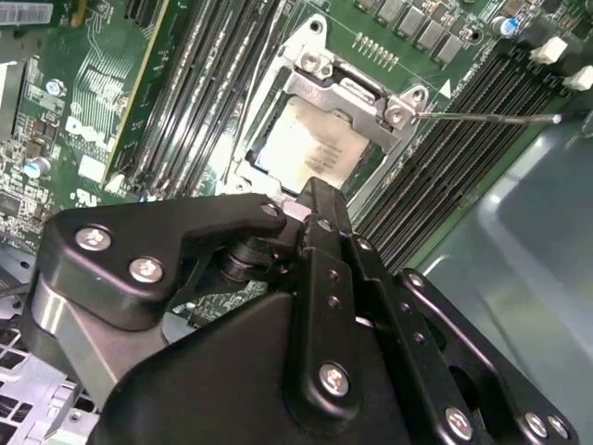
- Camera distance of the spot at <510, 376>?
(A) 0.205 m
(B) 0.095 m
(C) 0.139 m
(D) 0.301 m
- (B)
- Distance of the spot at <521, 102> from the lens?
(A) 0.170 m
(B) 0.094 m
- (A)
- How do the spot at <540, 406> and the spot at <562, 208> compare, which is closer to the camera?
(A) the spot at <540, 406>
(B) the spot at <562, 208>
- (A)
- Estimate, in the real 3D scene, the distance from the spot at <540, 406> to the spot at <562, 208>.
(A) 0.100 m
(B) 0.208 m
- (A)
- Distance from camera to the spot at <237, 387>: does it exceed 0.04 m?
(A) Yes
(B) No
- (A)
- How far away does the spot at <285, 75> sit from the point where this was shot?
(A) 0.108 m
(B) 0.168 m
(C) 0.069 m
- (B)
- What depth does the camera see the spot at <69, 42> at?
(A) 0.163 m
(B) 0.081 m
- (A)
